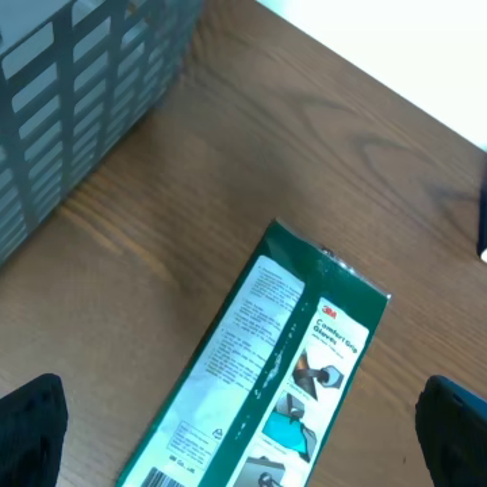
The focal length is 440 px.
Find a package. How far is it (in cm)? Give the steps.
Position in the image: (240, 430)
Opposite edges: (195, 352), (329, 431)
Apparent size = √((329 − 195)² + (431 − 352)²) = 156 px
Actual size ≈ 13.5 cm
Distance from the camera = focal length × actual size ÷ apparent size = 440 × 13.5 ÷ 156 = 38.1 cm
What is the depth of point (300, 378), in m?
0.383
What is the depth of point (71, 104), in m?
0.222
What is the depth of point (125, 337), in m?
0.366
